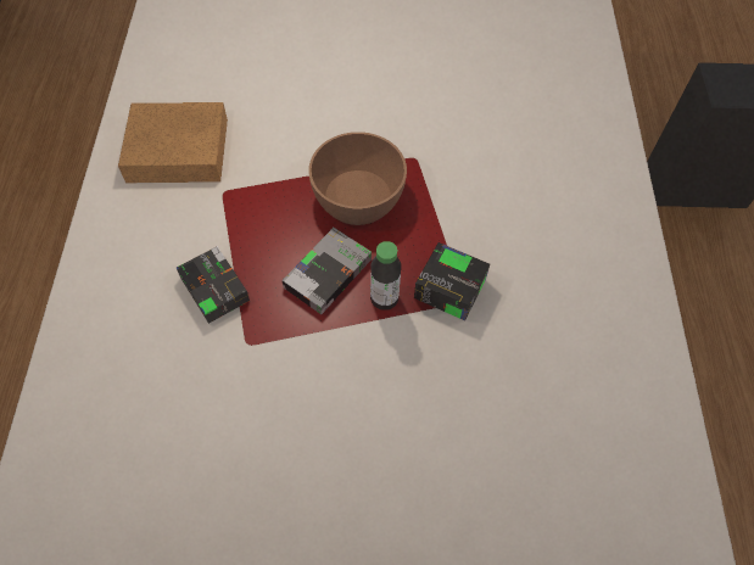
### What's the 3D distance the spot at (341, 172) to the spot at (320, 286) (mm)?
~246 mm

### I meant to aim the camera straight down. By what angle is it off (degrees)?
~30 degrees

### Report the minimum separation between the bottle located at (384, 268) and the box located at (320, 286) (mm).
~37 mm

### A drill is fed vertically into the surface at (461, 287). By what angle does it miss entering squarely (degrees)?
~0 degrees

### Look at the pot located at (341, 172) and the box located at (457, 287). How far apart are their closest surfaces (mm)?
~101 mm

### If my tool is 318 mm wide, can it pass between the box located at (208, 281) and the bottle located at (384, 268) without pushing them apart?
No

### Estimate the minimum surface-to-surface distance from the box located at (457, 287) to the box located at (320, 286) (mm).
~93 mm

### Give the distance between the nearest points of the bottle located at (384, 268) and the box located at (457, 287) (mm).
~24 mm

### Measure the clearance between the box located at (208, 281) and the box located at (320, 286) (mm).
~57 mm

